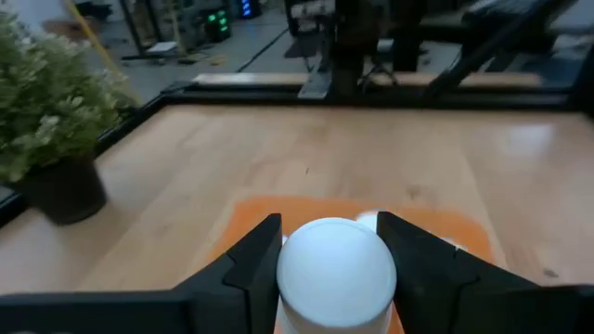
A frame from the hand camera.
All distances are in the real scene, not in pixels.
**If I drew a straight line from point <70, 270> to point <394, 47>, how long would it be?**
804 millimeters.

**Is point <465, 276> further away from the camera than point <225, 131>? Return a boolean.**
False

**Determine whether point <394, 47> is located at a distance greater than 1700 millimeters from the camera. Return a boolean.**
False

**Work out how far point <2, 168> is from the camera's viewpoint.**
250 millimeters.

